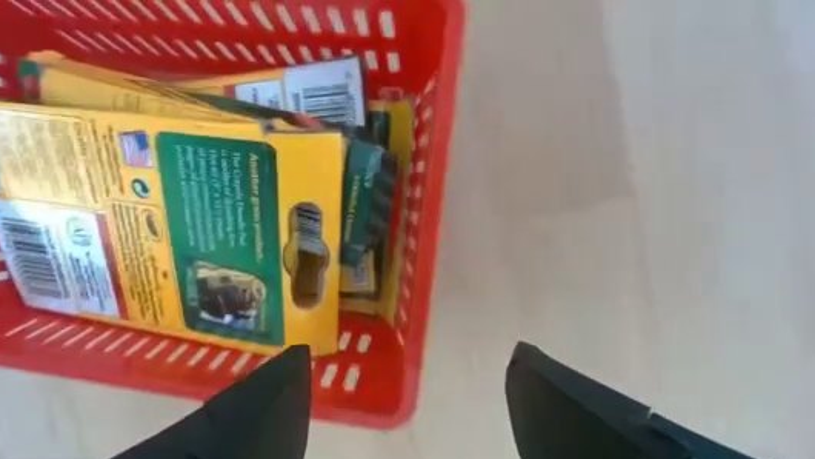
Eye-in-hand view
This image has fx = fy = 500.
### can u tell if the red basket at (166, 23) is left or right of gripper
Left

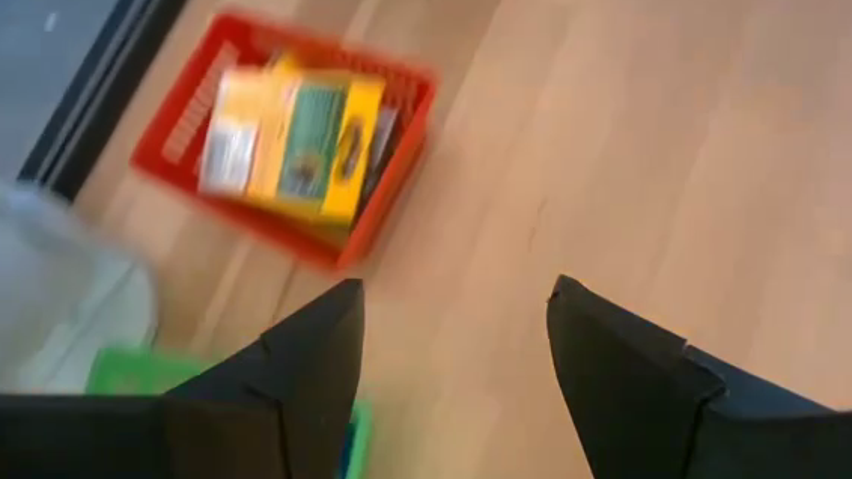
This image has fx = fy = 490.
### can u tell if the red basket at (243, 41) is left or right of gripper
Left

